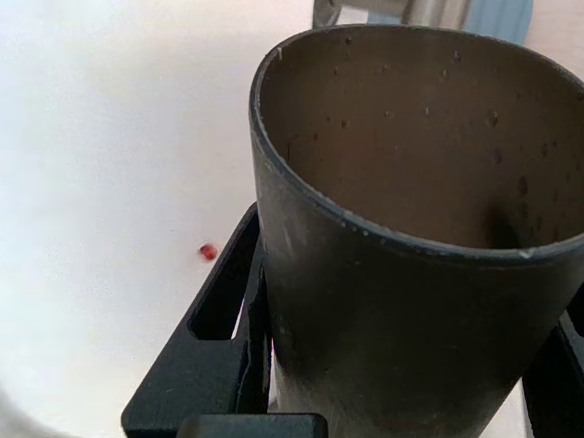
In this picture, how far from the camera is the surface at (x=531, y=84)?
9.1 centimeters
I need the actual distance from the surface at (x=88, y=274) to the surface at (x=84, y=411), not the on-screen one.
11.5 centimeters
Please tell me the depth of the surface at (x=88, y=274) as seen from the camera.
21.1 centimeters
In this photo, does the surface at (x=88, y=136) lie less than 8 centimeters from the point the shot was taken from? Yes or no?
no
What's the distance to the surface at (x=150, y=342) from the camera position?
22.5 centimeters
